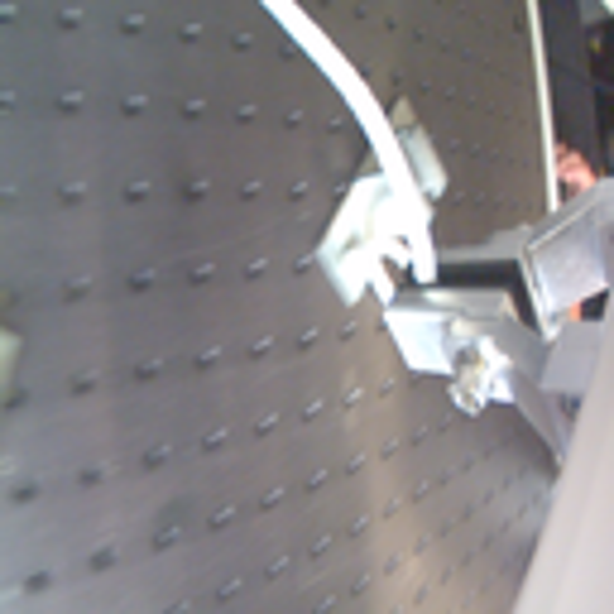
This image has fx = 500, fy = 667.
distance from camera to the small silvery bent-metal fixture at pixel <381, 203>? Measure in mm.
The depth is 238 millimeters.
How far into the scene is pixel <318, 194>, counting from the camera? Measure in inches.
Close to 9.0 inches.
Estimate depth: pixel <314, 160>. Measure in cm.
Around 22.8 centimeters.
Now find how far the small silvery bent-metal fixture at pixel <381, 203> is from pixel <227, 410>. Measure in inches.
I'd say 4.1 inches.
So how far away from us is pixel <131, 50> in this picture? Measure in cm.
17.5 centimeters from the camera.
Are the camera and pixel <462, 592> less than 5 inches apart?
Nope.
